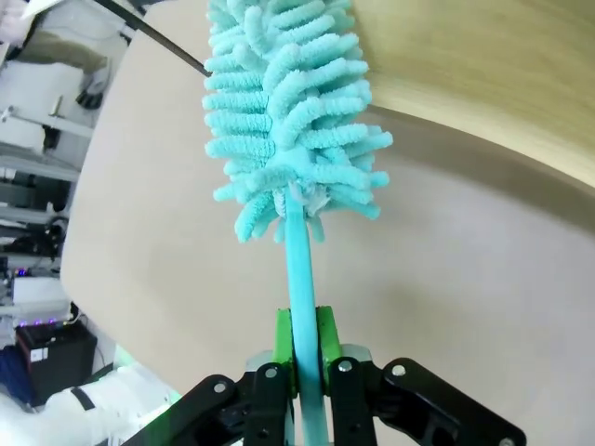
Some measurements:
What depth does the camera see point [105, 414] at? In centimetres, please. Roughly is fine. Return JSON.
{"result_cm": 44}

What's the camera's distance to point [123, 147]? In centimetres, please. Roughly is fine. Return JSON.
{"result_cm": 54}

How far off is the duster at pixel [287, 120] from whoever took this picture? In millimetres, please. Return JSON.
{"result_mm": 135}

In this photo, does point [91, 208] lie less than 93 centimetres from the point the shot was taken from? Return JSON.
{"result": true}

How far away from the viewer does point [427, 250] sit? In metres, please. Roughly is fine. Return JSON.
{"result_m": 0.32}

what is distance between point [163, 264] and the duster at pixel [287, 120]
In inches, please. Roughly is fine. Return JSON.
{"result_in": 16}

